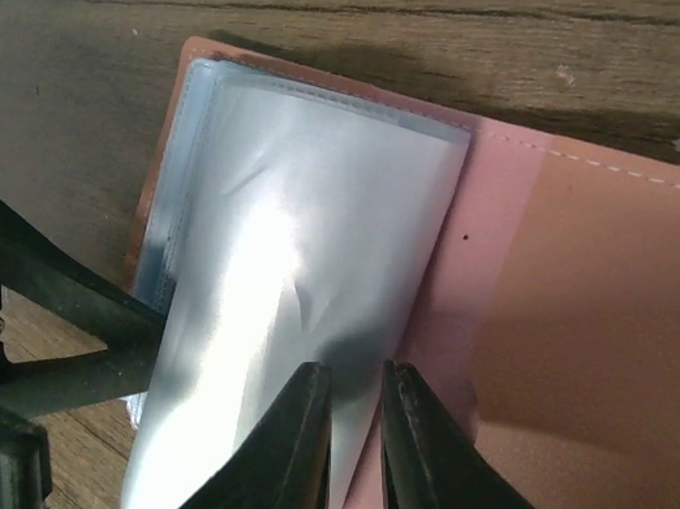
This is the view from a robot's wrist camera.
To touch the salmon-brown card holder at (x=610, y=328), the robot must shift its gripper 1.7 in right, 0.7 in up and 0.1 in back.
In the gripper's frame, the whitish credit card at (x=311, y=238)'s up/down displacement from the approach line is 1.0 in up.
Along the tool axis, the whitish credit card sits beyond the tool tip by 0.5 in.
